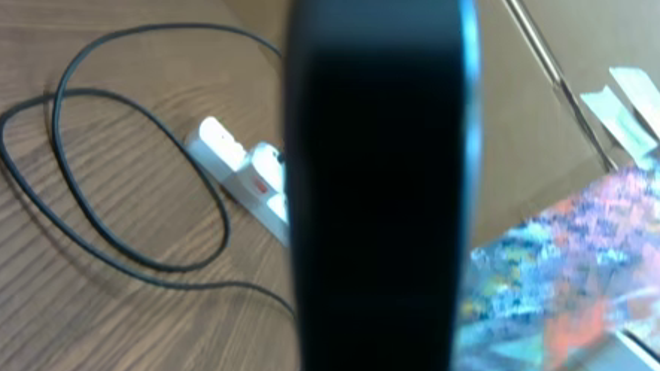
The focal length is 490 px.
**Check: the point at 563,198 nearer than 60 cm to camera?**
no

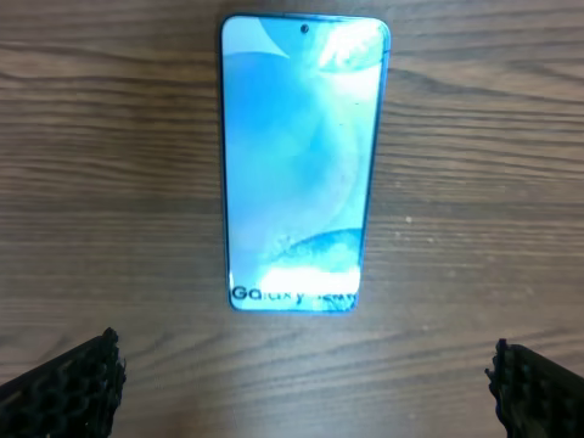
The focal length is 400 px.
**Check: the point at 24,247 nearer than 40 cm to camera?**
yes

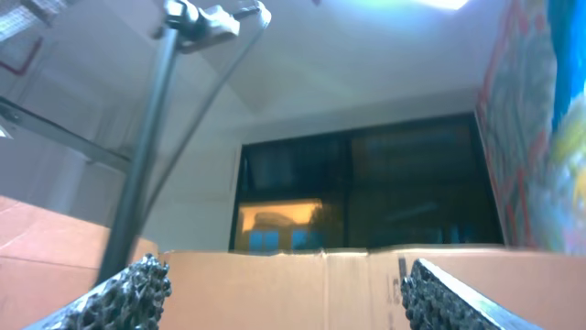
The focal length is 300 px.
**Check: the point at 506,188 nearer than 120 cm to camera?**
no

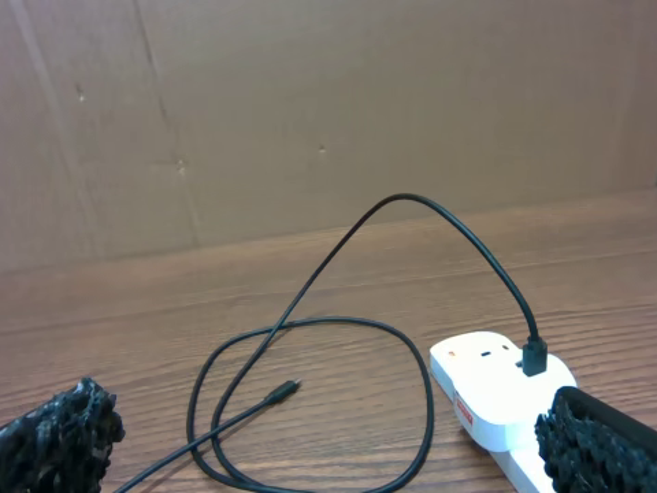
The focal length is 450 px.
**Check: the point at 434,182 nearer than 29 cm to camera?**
no

